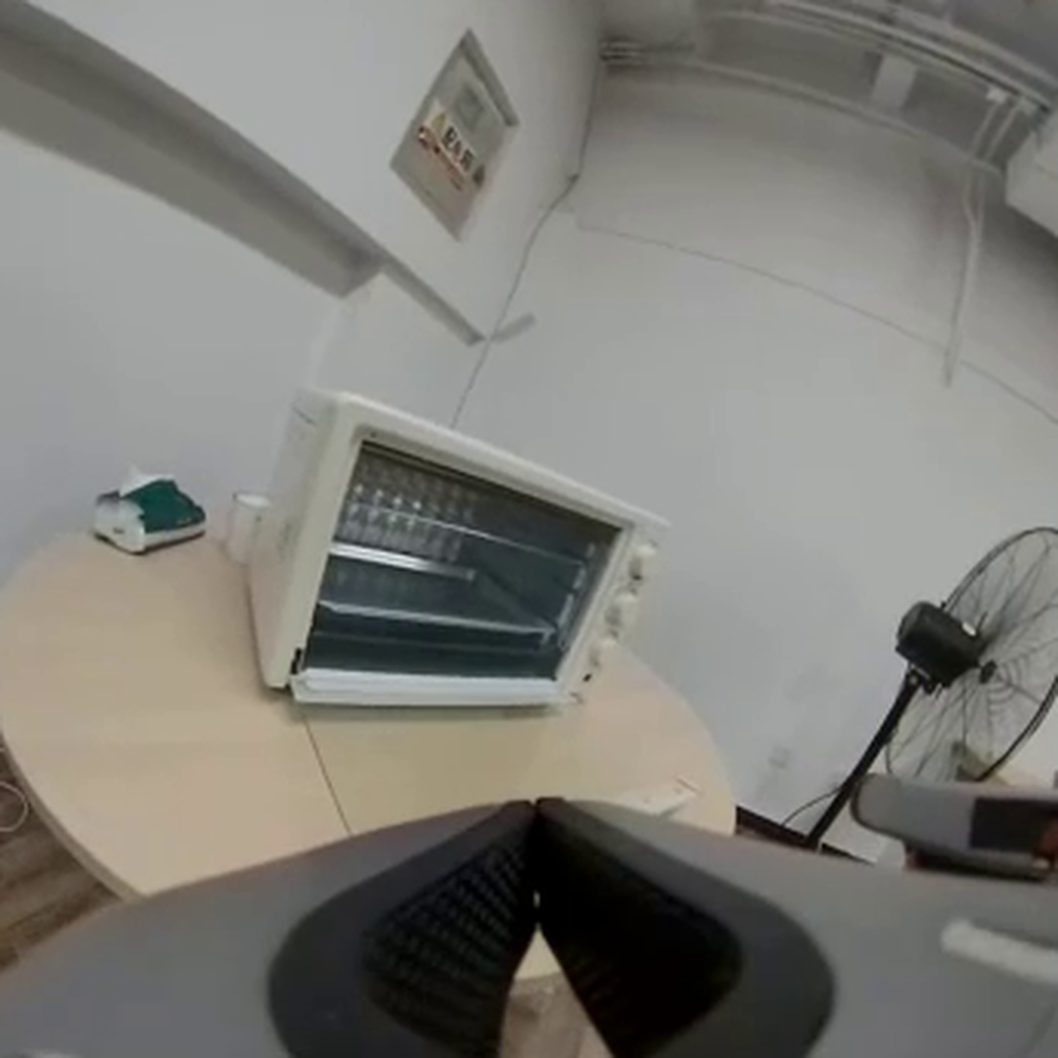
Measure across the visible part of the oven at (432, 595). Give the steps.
Actual size ≈ 25.9 cm
Opposite edges: (391, 706), (490, 445)
Size in the image = √((490 - 391)² + (706 - 445)²) = 279 px
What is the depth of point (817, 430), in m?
1.512
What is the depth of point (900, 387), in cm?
139.7
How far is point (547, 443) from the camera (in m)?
1.790
